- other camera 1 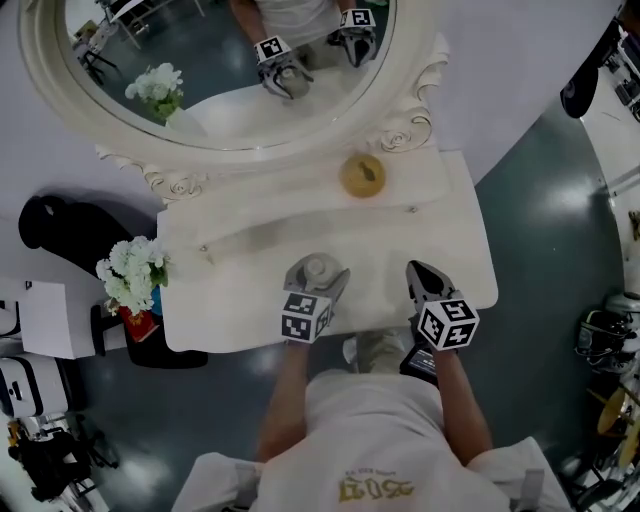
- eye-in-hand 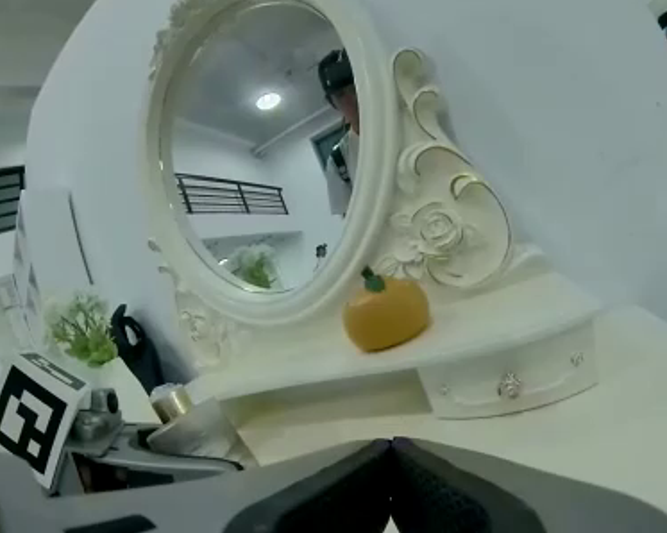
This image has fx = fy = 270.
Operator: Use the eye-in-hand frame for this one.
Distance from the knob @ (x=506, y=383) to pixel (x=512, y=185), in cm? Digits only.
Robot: 24.5
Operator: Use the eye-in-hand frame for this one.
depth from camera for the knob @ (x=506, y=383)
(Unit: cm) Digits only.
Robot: 18.1
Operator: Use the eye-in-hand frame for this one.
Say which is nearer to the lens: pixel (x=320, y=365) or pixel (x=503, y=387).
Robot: pixel (x=503, y=387)
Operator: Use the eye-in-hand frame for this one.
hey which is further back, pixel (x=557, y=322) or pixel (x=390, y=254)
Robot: pixel (x=390, y=254)
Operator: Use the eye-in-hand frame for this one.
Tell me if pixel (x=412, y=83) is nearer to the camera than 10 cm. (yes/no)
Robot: no
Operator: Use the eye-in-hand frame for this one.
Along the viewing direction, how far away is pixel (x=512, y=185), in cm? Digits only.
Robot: 28.9
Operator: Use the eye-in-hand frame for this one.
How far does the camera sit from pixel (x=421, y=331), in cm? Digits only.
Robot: 26.5
